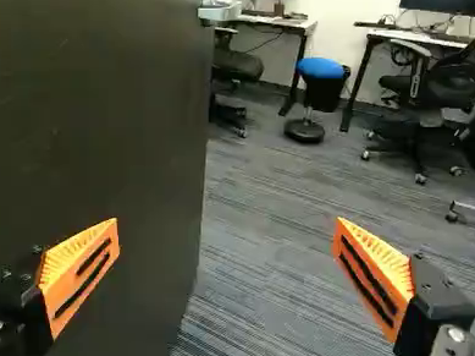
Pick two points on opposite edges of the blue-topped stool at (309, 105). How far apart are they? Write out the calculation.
True span ≈ 59.5 cm
Edges: (296, 139), (327, 59)
Span in pixels = sqrt((327 - 296)^2 + (139 - 59)^2) = 86 px
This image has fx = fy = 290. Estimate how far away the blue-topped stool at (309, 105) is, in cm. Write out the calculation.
Distance from the camera = focal length * true span / span in pixels = 290 * 59.5 / 86 = 200.6 cm
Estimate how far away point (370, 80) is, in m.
2.757
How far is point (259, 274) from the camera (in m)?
1.238
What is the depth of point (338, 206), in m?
1.649
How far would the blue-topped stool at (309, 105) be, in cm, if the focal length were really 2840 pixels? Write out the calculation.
Distance from the camera = focal length * true span / span in pixels = 2840 * 59.5 / 86 = 1964.9 cm
